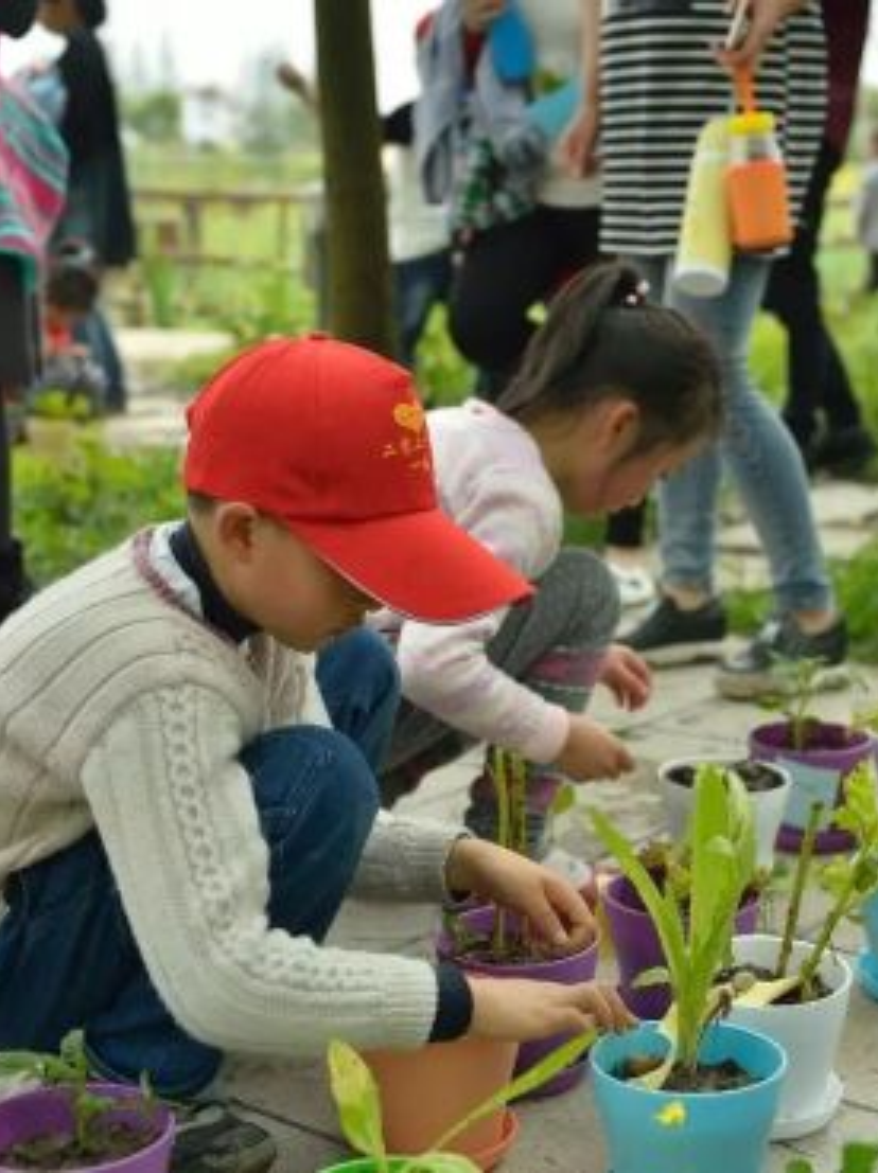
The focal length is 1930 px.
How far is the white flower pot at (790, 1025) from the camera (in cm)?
198.5
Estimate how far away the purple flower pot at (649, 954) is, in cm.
217.2
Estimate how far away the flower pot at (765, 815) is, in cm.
261.7
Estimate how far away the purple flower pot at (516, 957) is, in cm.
204.7
